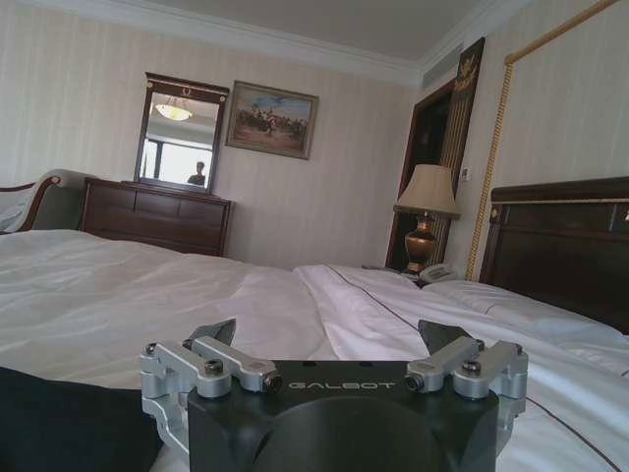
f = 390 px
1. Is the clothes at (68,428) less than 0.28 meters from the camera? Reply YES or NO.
NO
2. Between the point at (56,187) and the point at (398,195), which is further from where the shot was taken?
The point at (398,195) is farther.
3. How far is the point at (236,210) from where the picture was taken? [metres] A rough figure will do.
Roughly 3.7 meters.
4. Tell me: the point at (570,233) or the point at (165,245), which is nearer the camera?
That would be the point at (570,233).
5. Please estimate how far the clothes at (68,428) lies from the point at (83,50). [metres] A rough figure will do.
Around 4.0 meters.
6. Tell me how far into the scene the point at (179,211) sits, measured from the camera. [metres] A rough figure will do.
Somewhere near 3.2 meters.
